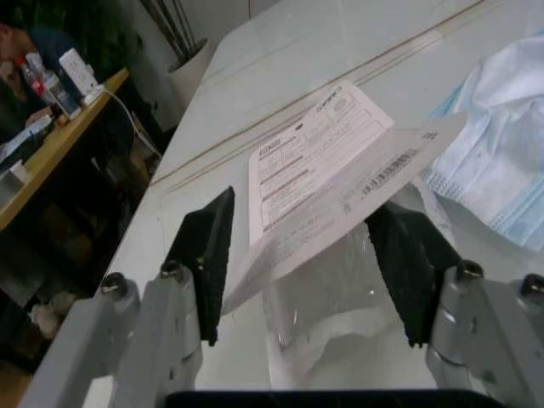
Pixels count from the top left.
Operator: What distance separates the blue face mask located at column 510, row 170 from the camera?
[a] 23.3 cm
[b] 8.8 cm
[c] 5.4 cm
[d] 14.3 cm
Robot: [d]
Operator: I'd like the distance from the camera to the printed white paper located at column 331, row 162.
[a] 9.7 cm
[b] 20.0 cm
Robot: [b]
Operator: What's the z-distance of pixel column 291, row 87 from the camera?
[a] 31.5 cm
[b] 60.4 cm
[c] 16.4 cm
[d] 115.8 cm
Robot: [a]
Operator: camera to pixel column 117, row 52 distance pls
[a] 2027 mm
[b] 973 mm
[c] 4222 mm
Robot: [a]
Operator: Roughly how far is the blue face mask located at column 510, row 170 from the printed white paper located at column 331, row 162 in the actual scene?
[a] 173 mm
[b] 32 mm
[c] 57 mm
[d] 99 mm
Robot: [d]
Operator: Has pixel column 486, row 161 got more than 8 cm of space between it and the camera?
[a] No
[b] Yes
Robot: [b]
